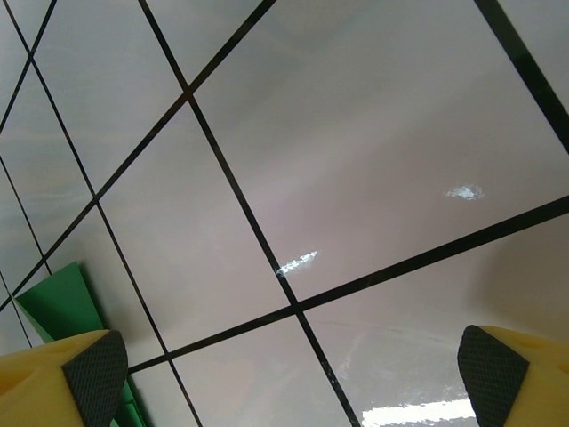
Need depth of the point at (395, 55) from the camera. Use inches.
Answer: 4.0
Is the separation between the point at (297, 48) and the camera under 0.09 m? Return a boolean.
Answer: false
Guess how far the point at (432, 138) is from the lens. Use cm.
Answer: 10.0
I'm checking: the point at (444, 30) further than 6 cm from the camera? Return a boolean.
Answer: true
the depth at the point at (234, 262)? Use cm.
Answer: 15.3
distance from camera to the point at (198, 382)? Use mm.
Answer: 185
